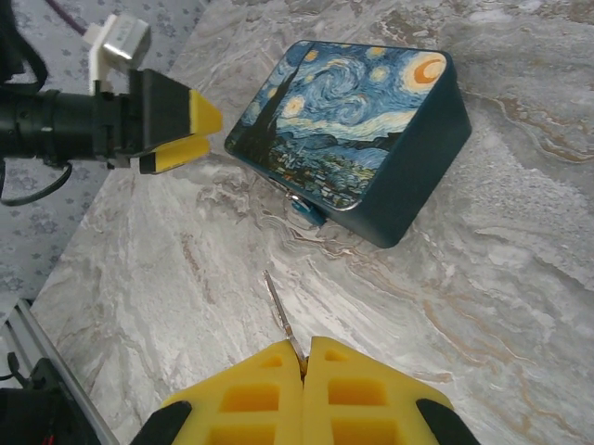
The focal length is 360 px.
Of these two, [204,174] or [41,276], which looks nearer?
[204,174]

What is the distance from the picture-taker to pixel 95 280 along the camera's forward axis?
52.9cm

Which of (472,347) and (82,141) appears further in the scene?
(82,141)

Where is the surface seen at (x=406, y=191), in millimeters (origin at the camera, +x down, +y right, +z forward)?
(-22, 76, 256)

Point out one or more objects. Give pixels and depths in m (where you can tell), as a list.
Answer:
- key (280, 316)
- swirl-painted tin box (357, 129): 0.253 m
- padlock (304, 213): 0.321 m

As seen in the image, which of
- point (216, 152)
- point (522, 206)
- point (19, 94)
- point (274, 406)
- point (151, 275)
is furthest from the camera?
point (216, 152)

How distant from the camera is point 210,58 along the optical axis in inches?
24.52

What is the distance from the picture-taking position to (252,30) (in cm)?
57.7

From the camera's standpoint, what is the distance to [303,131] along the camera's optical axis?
0.284 m

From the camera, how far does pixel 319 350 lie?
84 mm

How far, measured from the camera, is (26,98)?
0.280 meters

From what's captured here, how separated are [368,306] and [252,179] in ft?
0.691

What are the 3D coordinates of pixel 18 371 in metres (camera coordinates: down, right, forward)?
(0.211, -0.397, 0.509)

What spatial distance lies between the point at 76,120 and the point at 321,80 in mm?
200

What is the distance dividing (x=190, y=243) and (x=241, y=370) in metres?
0.377

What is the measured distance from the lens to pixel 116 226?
559 mm

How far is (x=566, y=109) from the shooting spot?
252 millimetres

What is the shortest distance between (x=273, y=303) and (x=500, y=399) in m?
0.187
